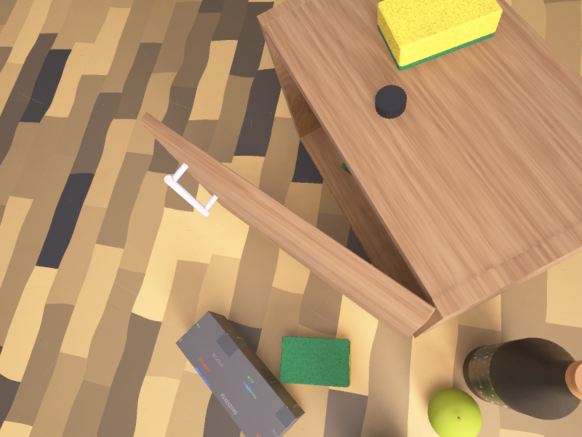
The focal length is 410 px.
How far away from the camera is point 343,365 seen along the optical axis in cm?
58.0

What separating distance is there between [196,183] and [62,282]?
12.01 inches

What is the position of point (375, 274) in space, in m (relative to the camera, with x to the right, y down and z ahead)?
(0.076, 0.051, 0.373)

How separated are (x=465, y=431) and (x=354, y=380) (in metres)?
0.16

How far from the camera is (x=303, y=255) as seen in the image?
0.55 meters

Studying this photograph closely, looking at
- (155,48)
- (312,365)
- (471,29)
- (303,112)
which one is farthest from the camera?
(155,48)

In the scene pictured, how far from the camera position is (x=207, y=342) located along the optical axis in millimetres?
598

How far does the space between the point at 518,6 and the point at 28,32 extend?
3.617ft

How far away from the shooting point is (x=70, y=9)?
101.1 centimetres

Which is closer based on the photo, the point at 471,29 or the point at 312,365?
the point at 471,29

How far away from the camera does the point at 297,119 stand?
0.69 m

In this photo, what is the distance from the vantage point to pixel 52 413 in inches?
26.80

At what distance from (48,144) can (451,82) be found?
822 millimetres

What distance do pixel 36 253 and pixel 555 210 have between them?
2.771 feet

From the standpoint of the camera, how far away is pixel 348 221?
2.240 feet

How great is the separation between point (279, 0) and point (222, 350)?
728 mm

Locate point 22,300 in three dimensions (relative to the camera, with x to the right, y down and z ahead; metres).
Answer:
(-0.498, 0.152, 0.763)

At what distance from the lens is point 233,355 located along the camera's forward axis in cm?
58.5

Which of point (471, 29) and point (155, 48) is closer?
point (471, 29)

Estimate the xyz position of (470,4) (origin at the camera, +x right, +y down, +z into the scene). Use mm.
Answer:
(178, -213, 407)

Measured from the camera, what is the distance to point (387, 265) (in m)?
0.64

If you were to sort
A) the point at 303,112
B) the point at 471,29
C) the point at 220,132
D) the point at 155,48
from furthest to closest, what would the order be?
the point at 155,48
the point at 220,132
the point at 303,112
the point at 471,29
